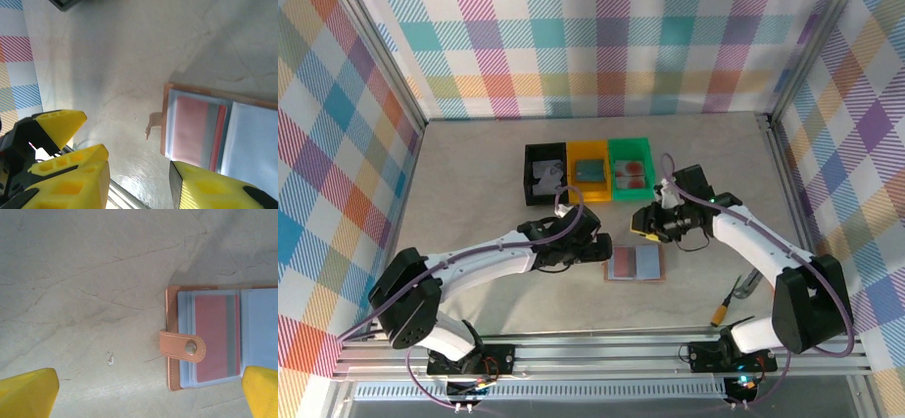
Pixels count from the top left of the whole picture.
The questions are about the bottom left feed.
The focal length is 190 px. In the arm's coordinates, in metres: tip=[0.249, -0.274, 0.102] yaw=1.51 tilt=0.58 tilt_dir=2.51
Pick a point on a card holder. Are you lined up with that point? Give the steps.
Card holder: at (231, 335)
Spot straight below the gripper: (119, 347)
Offset right in the image ~ 0.114 m
Offset up in the image ~ 0.007 m
Image right, in the arm's axes = (cos(yaw), sin(yaw)) = (cos(1.51), sin(1.51)) = (0.061, 0.998)
Image up, in the arm's axes = (-sin(yaw), cos(yaw)) = (-0.998, 0.061)
Move = offset right * image right + offset up * image up = 0.114 * (0.061, 0.998) + 0.007 * (-0.998, 0.061) = (0.000, 0.114) m
New position = tip + move = (0.249, -0.274) + (0.000, 0.114) = (0.249, -0.160) m
Distance to move = sqrt(0.000**2 + 0.114**2) = 0.114 m
Lined up (within 0.02 m)? 0.114 >= 0.02, so no
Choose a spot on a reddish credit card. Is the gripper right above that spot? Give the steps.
Reddish credit card: at (214, 337)
Spot straight below the gripper: (119, 347)
Offset right in the image ~ 0.094 m
Offset up in the image ~ 0.006 m
Image right, in the arm's axes = (cos(yaw), sin(yaw)) = (cos(1.51), sin(1.51)) = (0.061, 0.998)
Image up, in the arm's axes = (-sin(yaw), cos(yaw)) = (-0.998, 0.061)
Move = offset right * image right + offset up * image up = 0.094 * (0.061, 0.998) + 0.006 * (-0.998, 0.061) = (0.000, 0.094) m
New position = tip + move = (0.249, -0.274) + (0.000, 0.094) = (0.249, -0.180) m
Distance to move = sqrt(0.000**2 + 0.094**2) = 0.094 m
Lined up (within 0.02 m)? 0.094 >= 0.02, so no
